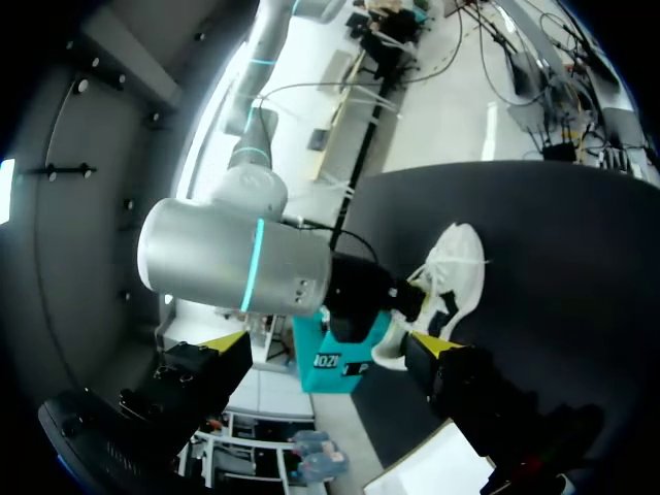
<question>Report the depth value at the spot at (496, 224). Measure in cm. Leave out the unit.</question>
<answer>29.2</answer>
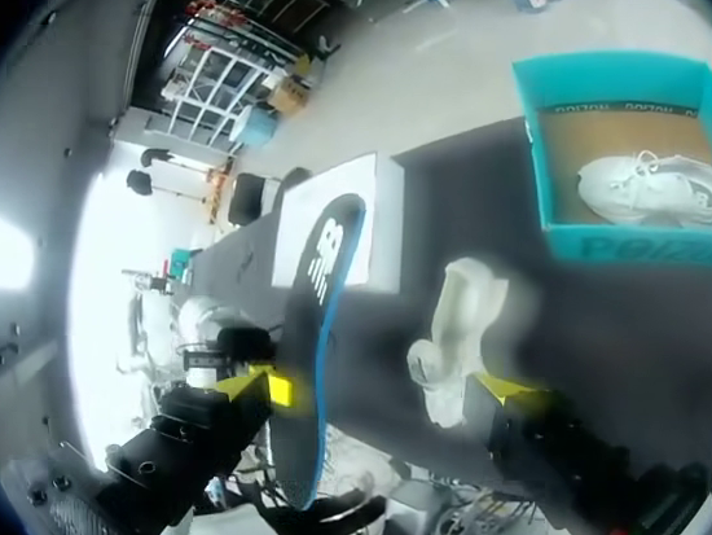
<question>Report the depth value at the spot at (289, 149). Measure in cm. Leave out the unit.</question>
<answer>285.1</answer>
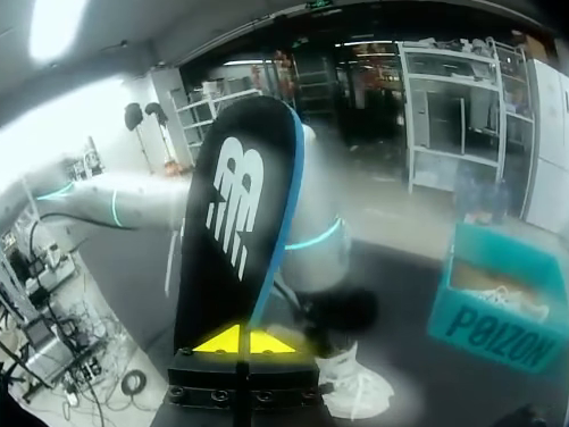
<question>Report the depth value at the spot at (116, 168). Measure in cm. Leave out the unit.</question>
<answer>359.7</answer>
